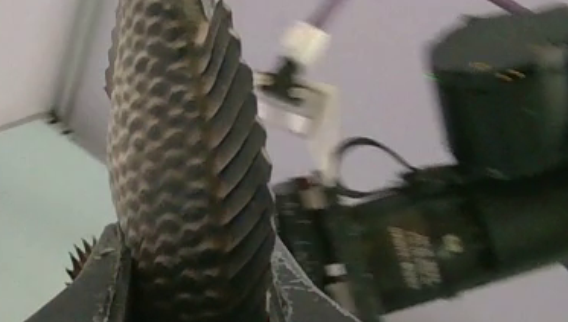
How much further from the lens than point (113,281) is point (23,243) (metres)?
0.613 metres
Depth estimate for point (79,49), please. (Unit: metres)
0.939 metres
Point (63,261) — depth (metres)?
0.712 metres
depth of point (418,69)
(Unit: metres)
0.762 metres
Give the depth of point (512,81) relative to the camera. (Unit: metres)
0.268 metres
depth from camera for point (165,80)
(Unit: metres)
0.100 metres
